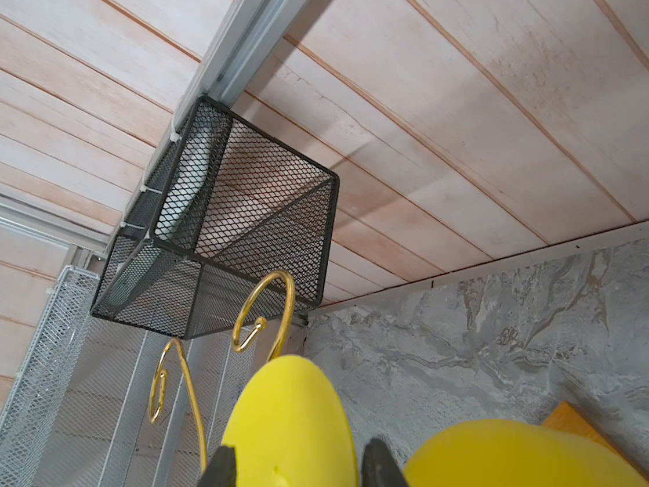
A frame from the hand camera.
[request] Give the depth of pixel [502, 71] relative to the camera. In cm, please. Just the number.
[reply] 28.4
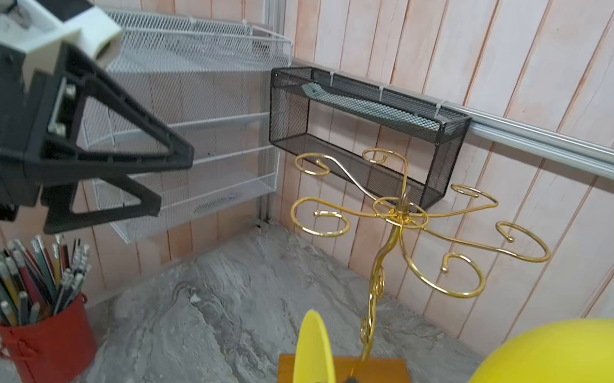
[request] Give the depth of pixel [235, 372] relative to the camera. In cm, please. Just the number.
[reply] 50.8
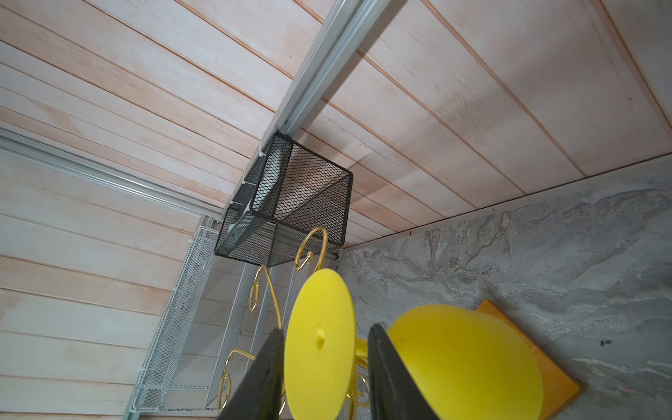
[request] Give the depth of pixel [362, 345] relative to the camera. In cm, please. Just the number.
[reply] 11.0
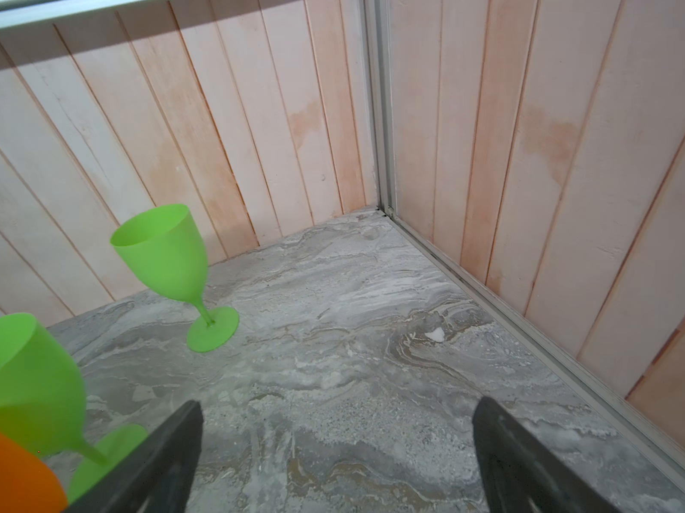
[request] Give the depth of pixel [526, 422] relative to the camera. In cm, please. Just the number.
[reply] 26.4
